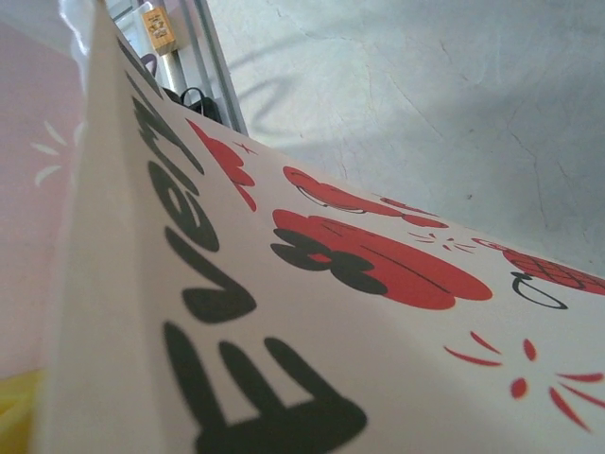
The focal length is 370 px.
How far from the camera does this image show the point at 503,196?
31.0 centimetres

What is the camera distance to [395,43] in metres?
0.365

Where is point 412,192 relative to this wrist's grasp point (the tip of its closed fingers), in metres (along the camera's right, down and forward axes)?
(0.102, -0.068, 0.244)

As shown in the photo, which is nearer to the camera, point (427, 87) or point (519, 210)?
point (519, 210)

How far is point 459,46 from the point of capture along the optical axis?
342 millimetres

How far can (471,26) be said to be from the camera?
341mm

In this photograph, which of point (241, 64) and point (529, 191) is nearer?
point (529, 191)

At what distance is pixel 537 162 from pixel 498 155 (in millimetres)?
30

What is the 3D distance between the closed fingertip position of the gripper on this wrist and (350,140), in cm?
30.3

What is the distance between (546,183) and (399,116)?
137mm

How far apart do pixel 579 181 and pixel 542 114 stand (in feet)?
0.207

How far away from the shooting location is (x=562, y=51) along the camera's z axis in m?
0.311

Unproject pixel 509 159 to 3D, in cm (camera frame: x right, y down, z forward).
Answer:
(17.9, -5.8, 31.2)

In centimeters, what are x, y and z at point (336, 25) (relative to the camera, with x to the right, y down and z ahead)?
(4.0, -21.6, 39.1)

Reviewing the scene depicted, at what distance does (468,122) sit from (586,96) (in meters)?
0.089

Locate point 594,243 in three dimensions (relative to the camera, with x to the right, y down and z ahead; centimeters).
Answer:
(22.7, 1.2, 28.2)

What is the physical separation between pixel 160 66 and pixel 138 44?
0.192ft

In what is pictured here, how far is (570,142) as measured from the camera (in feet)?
0.979

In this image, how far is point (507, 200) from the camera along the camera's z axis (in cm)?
30.8

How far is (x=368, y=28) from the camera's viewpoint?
37.8 centimetres

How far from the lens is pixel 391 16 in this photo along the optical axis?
370 mm

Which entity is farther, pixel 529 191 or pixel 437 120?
pixel 437 120

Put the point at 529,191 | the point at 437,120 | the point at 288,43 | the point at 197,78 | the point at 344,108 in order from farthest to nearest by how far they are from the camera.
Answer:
1. the point at 197,78
2. the point at 288,43
3. the point at 344,108
4. the point at 437,120
5. the point at 529,191

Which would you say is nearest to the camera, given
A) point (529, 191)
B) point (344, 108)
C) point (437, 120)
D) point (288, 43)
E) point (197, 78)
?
point (529, 191)

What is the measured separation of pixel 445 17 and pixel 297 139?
0.182 m

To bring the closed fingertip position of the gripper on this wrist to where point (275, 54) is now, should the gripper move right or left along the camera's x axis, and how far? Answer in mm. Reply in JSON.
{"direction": "left", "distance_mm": 27}
